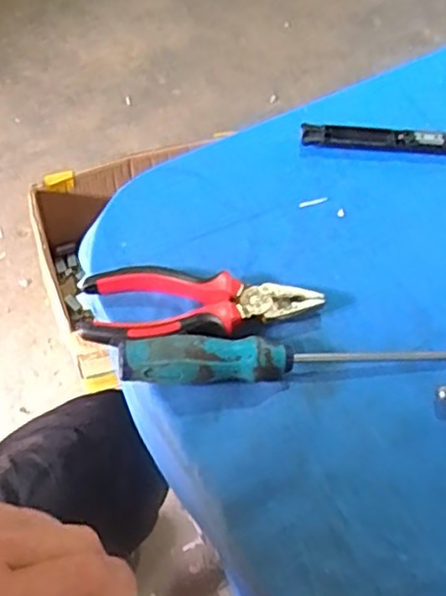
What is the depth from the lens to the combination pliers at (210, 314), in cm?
44.5
